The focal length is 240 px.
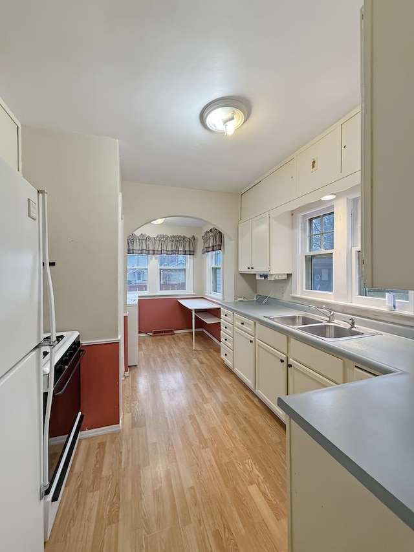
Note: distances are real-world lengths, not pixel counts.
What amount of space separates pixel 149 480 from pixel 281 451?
0.98m

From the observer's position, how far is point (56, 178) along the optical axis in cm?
194

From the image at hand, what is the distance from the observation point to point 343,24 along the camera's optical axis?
1.18 metres

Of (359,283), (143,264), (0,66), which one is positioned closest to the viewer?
(0,66)

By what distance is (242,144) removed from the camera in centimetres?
231

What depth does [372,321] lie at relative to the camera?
1.89 meters

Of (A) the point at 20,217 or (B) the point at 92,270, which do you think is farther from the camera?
(B) the point at 92,270

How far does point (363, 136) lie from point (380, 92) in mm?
101

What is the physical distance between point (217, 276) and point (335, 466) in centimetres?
462

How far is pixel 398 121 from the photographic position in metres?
0.59

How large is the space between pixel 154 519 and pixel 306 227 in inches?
112

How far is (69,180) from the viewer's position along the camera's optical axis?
1.97 meters

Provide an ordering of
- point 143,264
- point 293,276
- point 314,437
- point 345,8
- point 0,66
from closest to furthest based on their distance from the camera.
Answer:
point 314,437
point 345,8
point 0,66
point 293,276
point 143,264

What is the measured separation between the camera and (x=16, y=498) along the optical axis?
31.1 inches

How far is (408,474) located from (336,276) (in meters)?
1.97

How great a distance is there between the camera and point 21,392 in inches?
32.9

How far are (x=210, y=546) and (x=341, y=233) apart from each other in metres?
2.41

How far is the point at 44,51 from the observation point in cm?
133

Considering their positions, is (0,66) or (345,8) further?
(0,66)

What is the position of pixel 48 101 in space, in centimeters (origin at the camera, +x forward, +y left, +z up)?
(170, 114, 125)

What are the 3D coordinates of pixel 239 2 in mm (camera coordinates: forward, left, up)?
(1088, -150, 1255)

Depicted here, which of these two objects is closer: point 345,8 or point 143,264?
point 345,8

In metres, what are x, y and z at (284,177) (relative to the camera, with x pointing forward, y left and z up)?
(2.68, -0.87, 1.11)
